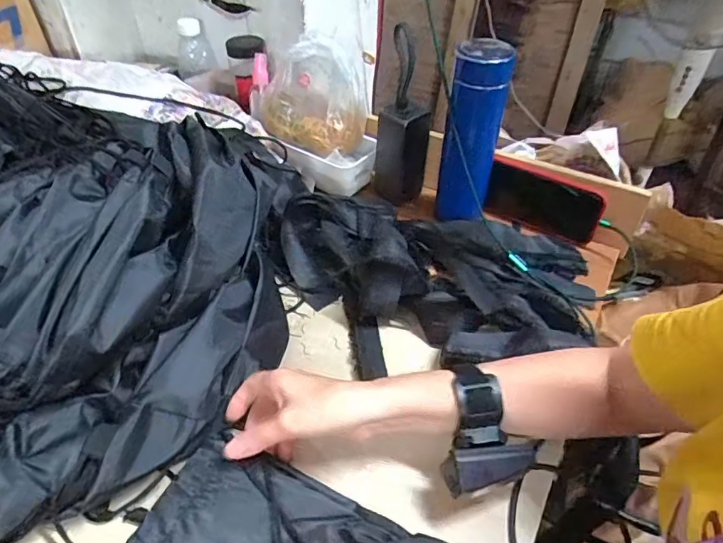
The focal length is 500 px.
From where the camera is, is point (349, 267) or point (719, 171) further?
point (719, 171)

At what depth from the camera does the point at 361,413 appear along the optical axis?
381 millimetres

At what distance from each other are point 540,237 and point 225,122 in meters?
0.427

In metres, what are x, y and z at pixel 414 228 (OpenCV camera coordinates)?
(0.063, -0.052, 0.606)

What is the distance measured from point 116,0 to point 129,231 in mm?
572

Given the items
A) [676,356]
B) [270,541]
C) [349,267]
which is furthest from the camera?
[349,267]

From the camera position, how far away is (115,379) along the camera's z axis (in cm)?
41.3

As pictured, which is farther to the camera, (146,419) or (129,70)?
(129,70)

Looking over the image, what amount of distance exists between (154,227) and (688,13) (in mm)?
1070

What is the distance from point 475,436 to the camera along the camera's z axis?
0.395 metres

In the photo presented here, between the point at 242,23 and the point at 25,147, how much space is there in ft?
1.089

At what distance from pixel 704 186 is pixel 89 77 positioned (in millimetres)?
1706

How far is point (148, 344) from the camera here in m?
0.434

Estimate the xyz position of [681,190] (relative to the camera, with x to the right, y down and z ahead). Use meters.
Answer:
(1.012, -0.258, 1.612)

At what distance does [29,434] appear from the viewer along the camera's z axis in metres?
0.370

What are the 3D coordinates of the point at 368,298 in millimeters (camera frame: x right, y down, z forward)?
(7, 27, 513)

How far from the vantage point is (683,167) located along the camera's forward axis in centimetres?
156.7

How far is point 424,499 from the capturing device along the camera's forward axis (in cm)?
41.9

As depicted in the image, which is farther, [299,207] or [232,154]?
[299,207]

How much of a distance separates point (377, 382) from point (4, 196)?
328mm

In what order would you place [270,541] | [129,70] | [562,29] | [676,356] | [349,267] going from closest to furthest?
[676,356] → [270,541] → [349,267] → [129,70] → [562,29]

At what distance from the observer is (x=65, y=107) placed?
0.576 m

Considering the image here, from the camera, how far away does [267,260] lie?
590 mm
